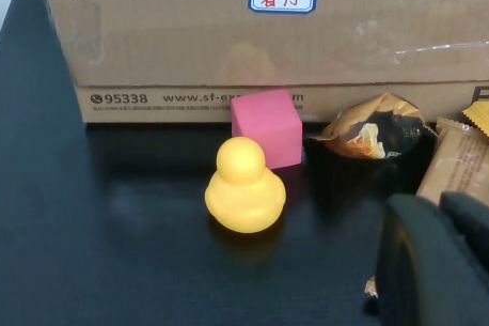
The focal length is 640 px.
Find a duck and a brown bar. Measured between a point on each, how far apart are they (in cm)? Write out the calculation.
Duck: pixel (243, 187), depth ≈ 36.8 cm
Brown bar: pixel (469, 171), depth ≈ 36.0 cm
Offset across the image ≈ 12.4 cm
Depth offset = 36.8 - 36.0 = 0.8 cm
Straight-line distance = √(offset across the image² + depth offset²) = √(12.4² + 0.8²) = 12.4 cm
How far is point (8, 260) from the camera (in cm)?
37.9
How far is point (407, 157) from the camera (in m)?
0.404
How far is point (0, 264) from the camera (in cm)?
37.8
